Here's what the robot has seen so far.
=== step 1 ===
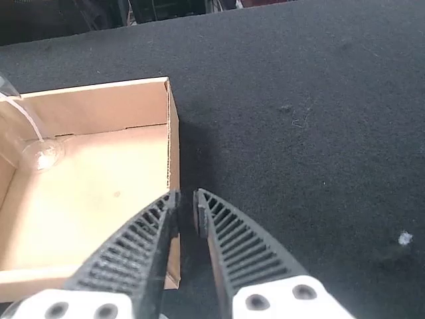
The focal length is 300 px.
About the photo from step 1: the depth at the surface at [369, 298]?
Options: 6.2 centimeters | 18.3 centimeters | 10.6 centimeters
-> 18.3 centimeters
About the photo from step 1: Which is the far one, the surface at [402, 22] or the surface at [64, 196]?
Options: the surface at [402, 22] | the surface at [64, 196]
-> the surface at [402, 22]
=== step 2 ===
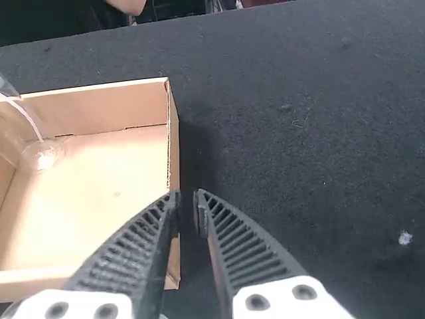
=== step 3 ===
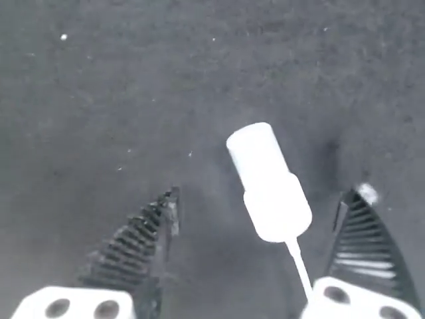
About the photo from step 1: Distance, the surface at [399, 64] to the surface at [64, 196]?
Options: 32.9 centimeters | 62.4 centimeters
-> 32.9 centimeters
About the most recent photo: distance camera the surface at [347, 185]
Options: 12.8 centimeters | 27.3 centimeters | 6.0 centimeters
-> 12.8 centimeters
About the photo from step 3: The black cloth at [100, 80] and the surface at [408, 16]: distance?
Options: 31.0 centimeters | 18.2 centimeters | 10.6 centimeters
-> 10.6 centimeters
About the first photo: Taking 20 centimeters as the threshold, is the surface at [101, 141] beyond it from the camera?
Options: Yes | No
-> Yes
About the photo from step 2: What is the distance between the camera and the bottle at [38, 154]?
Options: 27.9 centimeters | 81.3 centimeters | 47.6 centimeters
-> 27.9 centimeters
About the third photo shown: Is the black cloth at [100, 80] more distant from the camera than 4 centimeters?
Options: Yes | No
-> Yes
